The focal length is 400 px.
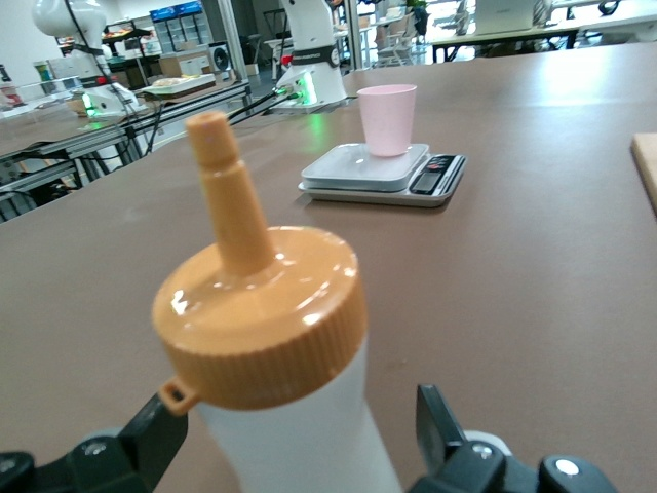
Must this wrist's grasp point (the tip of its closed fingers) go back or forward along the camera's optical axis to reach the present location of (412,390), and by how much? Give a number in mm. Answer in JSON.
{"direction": "forward", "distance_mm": 90}

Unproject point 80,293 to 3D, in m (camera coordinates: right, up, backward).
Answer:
(-0.264, -0.047, -0.415)

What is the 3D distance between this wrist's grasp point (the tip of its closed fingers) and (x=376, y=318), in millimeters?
161

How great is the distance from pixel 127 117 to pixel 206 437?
5.118 ft

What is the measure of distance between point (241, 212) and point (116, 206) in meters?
0.629

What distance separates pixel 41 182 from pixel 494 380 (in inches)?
59.68

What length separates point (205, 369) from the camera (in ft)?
0.277

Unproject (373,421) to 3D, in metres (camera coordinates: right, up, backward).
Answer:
(0.024, -0.098, -0.225)

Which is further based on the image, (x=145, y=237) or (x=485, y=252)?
(x=145, y=237)

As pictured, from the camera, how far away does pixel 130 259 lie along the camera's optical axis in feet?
1.530

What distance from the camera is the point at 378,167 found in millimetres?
511

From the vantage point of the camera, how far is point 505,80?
107.9 cm

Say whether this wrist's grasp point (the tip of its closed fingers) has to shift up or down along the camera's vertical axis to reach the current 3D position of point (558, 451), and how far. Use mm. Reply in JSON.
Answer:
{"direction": "down", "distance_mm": 48}

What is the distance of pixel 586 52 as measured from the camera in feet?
4.263

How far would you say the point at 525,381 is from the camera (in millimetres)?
248

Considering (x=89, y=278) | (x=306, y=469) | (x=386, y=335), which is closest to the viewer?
(x=306, y=469)

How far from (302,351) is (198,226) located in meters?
0.471

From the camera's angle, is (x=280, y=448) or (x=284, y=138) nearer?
(x=280, y=448)

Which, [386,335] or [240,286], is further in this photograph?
[386,335]

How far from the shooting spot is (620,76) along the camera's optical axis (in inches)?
37.05

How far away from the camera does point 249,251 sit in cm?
9.3

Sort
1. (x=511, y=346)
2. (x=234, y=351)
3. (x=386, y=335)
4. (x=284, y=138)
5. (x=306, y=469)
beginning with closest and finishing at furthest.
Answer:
1. (x=234, y=351)
2. (x=306, y=469)
3. (x=511, y=346)
4. (x=386, y=335)
5. (x=284, y=138)

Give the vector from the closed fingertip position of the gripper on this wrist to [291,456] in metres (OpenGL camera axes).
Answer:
(0.000, 0.005, 0.061)

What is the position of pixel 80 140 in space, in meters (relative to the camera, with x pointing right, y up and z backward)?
(-0.859, 0.370, -1.350)

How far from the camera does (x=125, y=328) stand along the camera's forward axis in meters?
0.353

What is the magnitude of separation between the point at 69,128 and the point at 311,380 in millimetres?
1764

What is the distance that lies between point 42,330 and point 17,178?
3.886 feet
